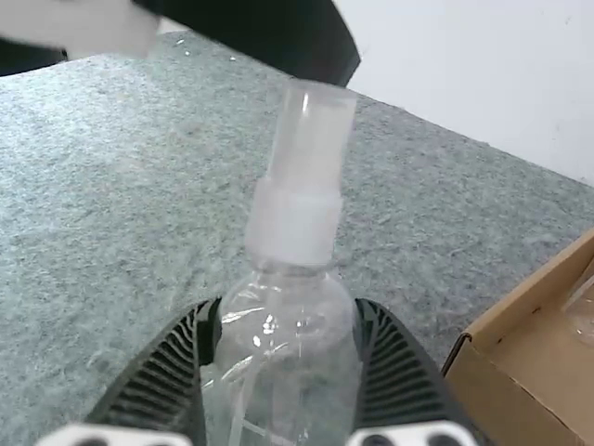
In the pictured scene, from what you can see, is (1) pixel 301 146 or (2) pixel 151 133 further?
(2) pixel 151 133

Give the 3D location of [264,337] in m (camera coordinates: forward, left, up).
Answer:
(0.112, 0.011, -0.031)

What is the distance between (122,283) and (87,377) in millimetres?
62

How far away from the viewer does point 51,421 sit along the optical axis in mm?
207

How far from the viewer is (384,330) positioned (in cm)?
10.4

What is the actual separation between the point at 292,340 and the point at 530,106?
1.387ft

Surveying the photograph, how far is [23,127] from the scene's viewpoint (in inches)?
15.76

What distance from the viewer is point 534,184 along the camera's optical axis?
0.396m

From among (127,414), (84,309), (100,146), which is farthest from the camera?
(100,146)

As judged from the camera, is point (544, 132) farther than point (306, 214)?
Yes

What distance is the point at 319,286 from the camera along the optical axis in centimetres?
11.4

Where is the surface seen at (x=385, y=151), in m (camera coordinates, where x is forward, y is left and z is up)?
(0.419, -0.081, 0.072)

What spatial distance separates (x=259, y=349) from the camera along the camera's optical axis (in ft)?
0.369

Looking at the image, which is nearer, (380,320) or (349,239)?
(380,320)

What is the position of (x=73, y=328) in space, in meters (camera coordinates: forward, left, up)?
(0.245, 0.134, -0.061)

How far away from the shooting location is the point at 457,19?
431 mm

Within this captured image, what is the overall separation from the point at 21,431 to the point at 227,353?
0.163m

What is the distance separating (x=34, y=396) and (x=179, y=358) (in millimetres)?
176

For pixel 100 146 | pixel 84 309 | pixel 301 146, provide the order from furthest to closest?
pixel 100 146 → pixel 84 309 → pixel 301 146

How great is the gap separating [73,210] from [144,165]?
6.9cm

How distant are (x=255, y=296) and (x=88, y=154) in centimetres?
32.1

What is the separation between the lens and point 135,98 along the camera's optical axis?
451 millimetres

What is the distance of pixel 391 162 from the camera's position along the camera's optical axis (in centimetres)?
40.6
